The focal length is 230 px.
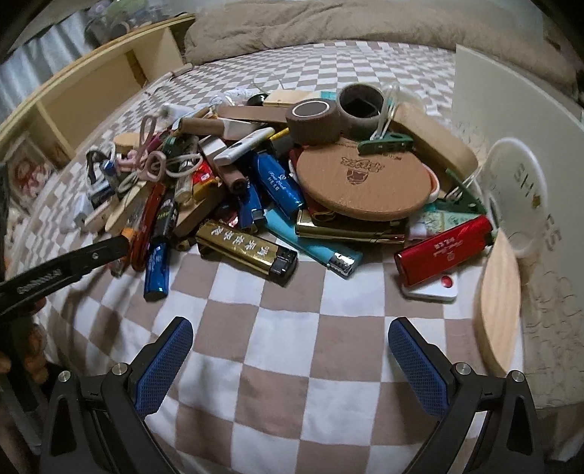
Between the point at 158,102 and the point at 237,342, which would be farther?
the point at 158,102

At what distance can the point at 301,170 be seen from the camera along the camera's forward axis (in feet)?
0.510

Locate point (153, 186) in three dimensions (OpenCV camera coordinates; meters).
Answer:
(-0.146, -0.056, 0.211)

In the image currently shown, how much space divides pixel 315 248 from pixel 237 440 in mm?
134

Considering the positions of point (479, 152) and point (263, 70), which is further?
point (263, 70)

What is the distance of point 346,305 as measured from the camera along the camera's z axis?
0.132 m

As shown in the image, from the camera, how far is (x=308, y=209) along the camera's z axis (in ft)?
0.505

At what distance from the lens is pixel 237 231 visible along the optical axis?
170mm

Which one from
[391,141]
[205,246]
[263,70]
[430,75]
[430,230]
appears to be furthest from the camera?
[263,70]

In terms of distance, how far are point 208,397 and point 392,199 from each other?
0.164 meters

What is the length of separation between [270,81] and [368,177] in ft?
1.416

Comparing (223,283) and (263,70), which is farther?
(263,70)

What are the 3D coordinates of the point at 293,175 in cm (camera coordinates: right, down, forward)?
(0.1, -5.1, 18.8)

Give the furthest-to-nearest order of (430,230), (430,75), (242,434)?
(430,75) → (430,230) → (242,434)

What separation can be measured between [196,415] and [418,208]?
0.189 meters

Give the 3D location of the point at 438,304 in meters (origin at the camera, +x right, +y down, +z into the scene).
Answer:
(0.090, 0.040, 0.118)

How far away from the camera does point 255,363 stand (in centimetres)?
11.8

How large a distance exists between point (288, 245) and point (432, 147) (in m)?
0.140

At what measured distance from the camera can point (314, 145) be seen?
0.565 feet

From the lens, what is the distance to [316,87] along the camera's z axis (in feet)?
1.167

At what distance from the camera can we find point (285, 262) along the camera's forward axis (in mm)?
150

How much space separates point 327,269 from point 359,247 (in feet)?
0.087

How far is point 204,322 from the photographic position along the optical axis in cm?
13.9
